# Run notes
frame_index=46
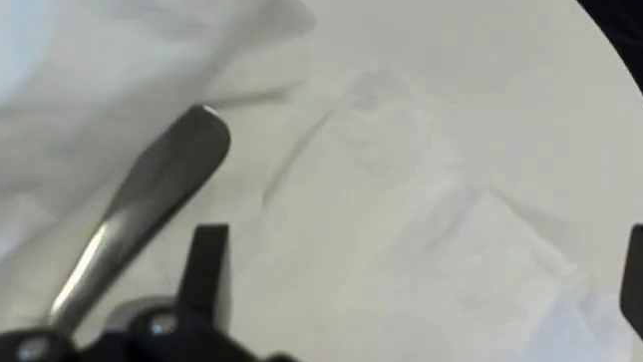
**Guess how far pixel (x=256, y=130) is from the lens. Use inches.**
8.0

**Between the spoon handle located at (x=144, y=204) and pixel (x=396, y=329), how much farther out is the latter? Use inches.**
1.5

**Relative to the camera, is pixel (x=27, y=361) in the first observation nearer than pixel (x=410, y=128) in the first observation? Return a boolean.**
True

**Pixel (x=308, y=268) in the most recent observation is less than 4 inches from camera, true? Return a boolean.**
False

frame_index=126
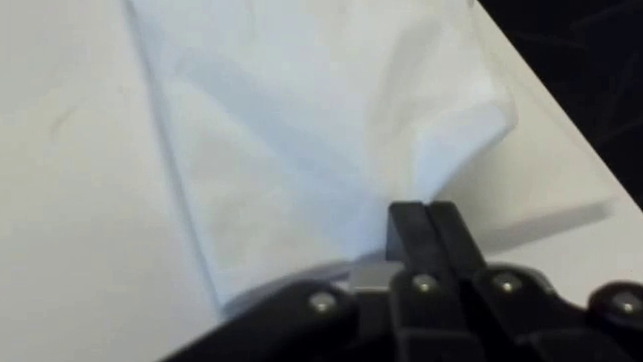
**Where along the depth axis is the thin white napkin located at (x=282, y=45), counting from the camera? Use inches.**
7.1

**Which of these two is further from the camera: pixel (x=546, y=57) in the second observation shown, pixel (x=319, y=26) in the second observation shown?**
pixel (x=546, y=57) in the second observation shown

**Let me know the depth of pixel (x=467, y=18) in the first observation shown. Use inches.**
9.7

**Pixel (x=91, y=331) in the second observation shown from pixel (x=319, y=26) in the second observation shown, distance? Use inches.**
3.5

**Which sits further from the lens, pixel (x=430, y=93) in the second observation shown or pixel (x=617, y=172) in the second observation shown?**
pixel (x=617, y=172) in the second observation shown

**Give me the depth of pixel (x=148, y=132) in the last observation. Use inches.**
7.2

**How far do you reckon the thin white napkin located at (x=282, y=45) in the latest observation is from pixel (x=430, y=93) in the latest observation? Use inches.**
1.5

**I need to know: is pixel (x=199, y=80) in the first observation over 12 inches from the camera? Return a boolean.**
False

